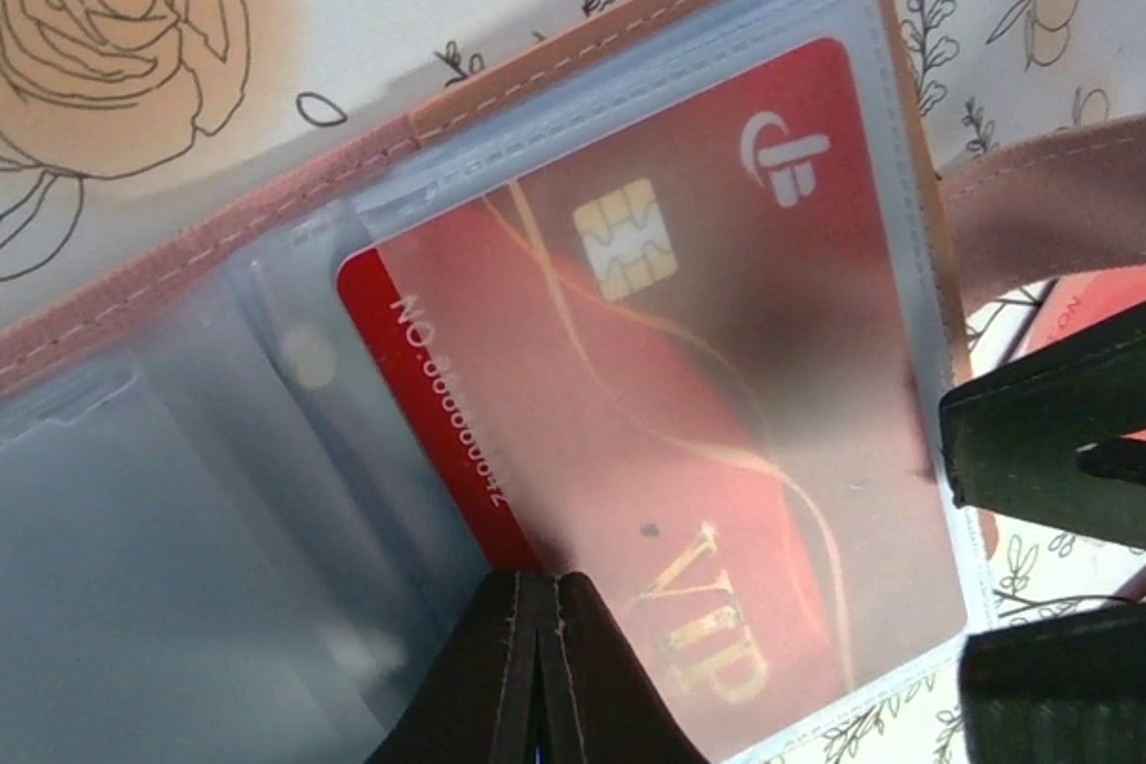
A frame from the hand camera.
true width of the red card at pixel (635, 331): 5.5cm
